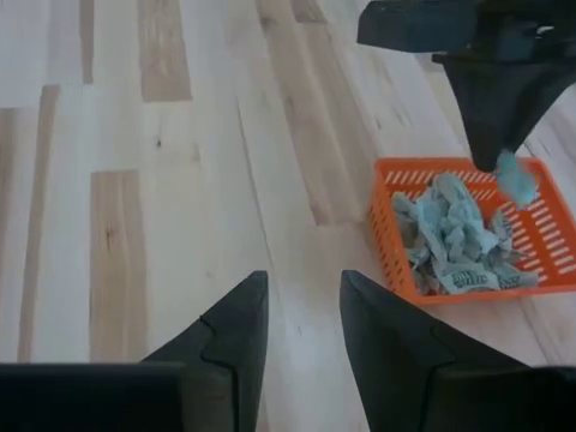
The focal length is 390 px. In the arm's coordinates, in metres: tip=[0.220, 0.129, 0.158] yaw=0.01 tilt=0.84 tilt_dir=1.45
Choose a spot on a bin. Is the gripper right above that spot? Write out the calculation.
Bin: pixel (567, 245)
Going straight down, the gripper lands at: (244, 363)
Error right in the image ≈ 0.244 m
Error up in the image ≈ 0.084 m
Image right, in the arm's axes = (cos(yaw), sin(yaw)) = (cos(0.01), sin(0.01)) = (1.000, 0.010)
Image up, in the arm's axes = (-sin(yaw), cos(yaw)) = (-0.010, 1.000)
Move = error right * image right + error up * image up = 0.244 * (1.000, 0.010) + 0.084 * (-0.010, 1.000) = (0.243, 0.086) m
Goal = tip + move = (0.220, 0.129) + (0.243, 0.086) = (0.463, 0.215) m
Length of the move = sqrt(0.243^2 + 0.086^2) = 0.258 m
Lined up (within 0.02 m)? 0.258 >= 0.02, so no
